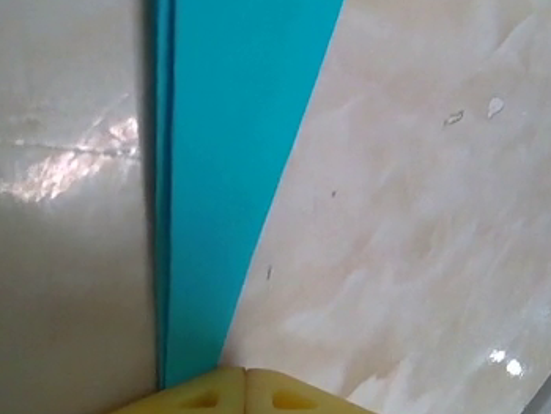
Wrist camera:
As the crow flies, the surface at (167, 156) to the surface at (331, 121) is 1.2 inches.
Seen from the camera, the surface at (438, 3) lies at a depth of 4.1 inches.
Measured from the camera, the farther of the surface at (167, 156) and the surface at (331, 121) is the surface at (331, 121).
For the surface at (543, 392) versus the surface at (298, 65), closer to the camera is the surface at (298, 65).
